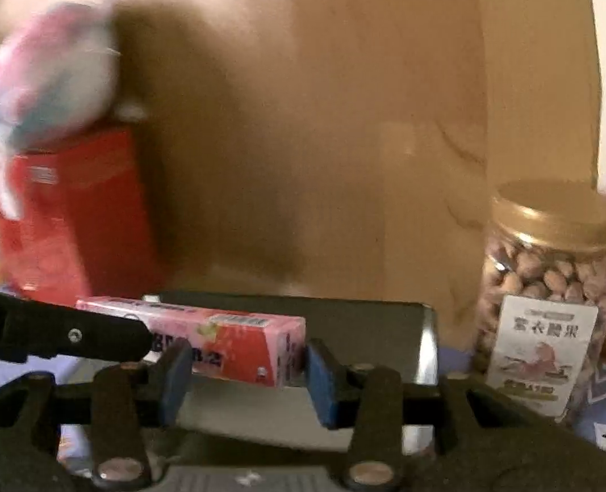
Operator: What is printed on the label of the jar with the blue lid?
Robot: The jar's lid is gold, not blue; its label has Chinese characters and a pinkish picture.
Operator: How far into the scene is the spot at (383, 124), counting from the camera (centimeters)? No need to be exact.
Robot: 31 centimetres
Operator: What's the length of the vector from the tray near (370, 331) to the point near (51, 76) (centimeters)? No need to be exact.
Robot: 32 centimetres
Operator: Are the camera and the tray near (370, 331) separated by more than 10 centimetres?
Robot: Yep
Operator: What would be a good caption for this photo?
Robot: A robot gripper reaches around a small pink box, with a jar of nuts off to the side.
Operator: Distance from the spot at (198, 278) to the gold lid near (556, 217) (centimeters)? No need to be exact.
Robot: 36 centimetres
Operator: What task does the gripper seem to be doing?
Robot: Picking up or placing a pink box
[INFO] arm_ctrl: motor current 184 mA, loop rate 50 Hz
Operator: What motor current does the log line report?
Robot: 184 mA
